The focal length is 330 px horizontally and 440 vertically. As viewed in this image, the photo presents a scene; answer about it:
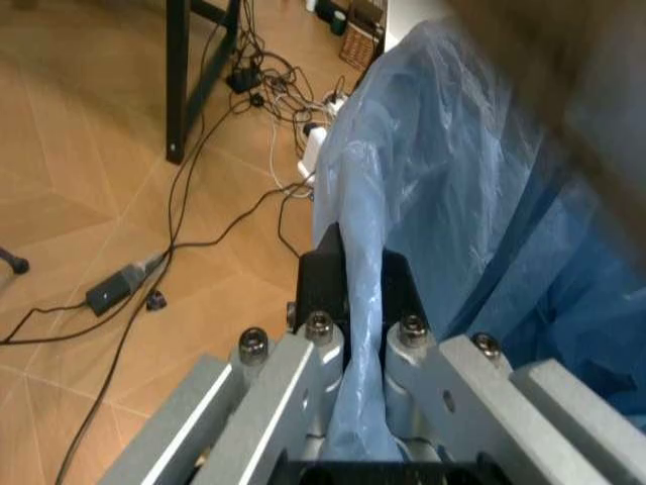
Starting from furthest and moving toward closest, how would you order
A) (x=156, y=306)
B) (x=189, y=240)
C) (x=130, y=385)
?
(x=189, y=240) > (x=156, y=306) > (x=130, y=385)

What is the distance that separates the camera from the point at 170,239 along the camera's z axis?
3.395ft

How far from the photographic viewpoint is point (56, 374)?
30.00 inches

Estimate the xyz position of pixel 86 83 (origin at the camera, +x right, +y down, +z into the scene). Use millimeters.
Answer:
(-906, -467, 1240)

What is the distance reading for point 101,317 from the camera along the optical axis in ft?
2.80

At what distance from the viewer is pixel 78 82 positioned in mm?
1230

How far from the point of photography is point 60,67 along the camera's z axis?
1235mm

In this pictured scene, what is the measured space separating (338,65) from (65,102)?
141.8 cm

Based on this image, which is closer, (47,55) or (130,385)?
(130,385)

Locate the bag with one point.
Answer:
[454,191]

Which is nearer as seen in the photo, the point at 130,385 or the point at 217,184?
the point at 130,385

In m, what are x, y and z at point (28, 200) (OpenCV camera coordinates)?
(-0.856, -0.099, 0.943)

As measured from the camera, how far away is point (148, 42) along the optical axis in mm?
1493

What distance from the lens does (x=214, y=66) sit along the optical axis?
4.780ft

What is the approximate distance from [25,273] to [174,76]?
0.57 metres

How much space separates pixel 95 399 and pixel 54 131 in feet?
2.43

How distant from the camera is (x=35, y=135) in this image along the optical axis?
41.57 inches

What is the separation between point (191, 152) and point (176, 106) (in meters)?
0.21
